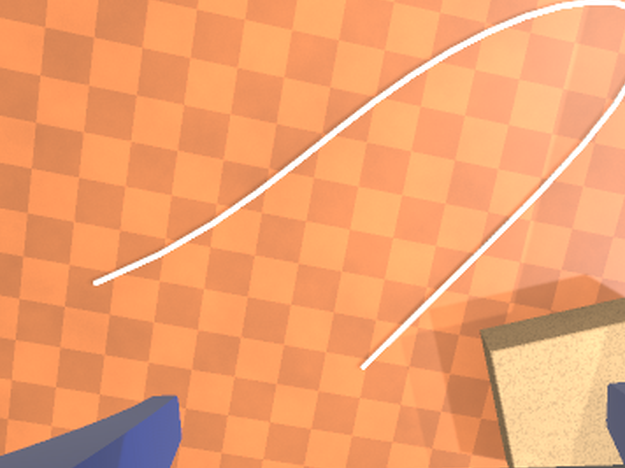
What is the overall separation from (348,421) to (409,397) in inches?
1.58

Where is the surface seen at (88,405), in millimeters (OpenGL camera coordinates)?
(-130, -101, -415)

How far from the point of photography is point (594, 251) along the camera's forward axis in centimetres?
37.1

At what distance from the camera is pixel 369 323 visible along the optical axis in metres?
0.391

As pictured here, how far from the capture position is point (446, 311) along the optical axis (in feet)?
1.265

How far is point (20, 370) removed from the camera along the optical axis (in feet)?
1.355

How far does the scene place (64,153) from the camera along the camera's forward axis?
38.5cm

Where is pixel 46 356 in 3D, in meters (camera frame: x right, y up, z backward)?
(-0.151, -0.071, -0.410)

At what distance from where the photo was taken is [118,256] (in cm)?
39.4

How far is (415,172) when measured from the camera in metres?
0.371

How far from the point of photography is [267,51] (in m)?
0.365
